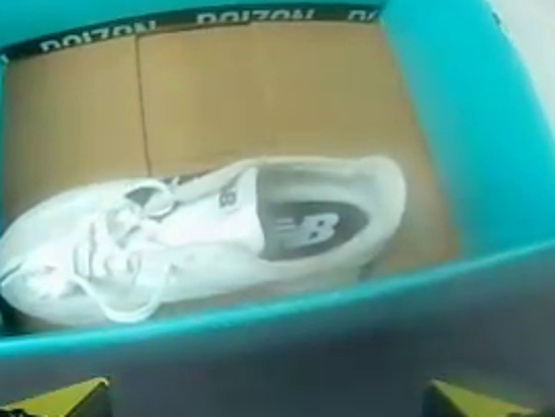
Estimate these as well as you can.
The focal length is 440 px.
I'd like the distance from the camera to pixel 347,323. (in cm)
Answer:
Looks like 34.2 cm.
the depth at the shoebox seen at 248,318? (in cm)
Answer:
Roughly 18.4 cm from the viewpoint.
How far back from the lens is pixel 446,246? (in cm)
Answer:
About 36.9 cm.
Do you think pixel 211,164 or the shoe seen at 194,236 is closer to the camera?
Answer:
The shoe seen at 194,236.
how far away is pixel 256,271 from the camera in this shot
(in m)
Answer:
Looks like 0.242 m.
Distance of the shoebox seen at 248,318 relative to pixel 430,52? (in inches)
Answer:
It's about 11.7 in.
